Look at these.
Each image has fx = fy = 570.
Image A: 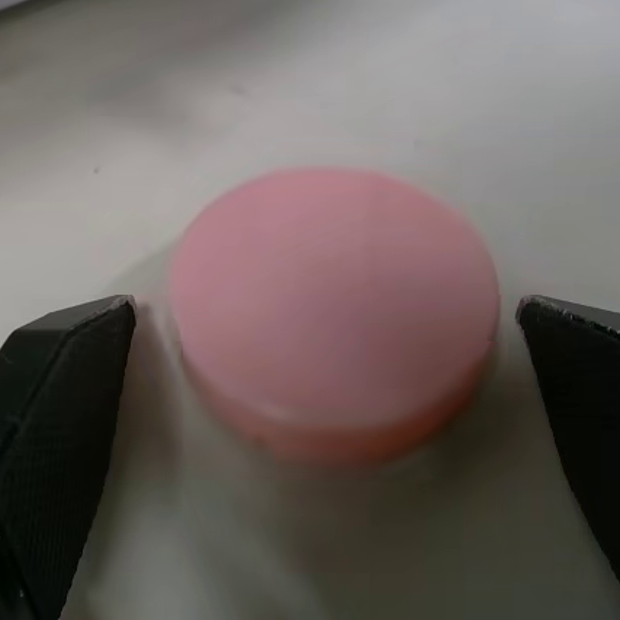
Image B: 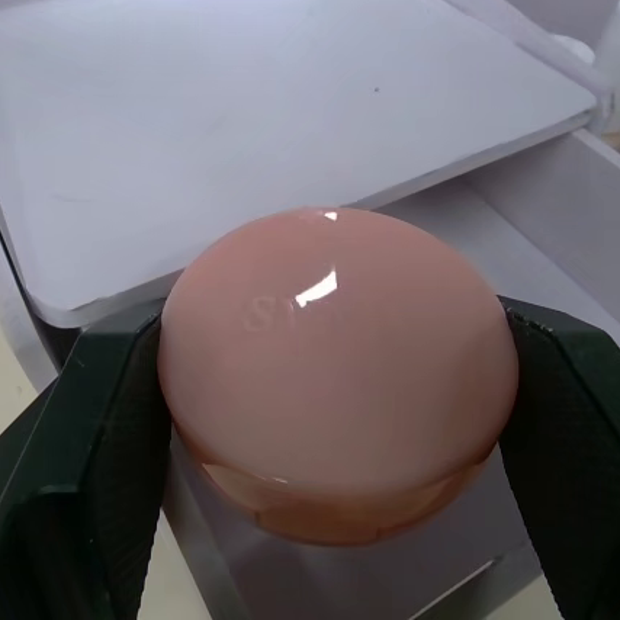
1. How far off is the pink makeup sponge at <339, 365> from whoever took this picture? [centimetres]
Somewhere near 8.3 centimetres.
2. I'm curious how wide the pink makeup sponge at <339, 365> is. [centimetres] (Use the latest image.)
Somewhere near 5.4 centimetres.
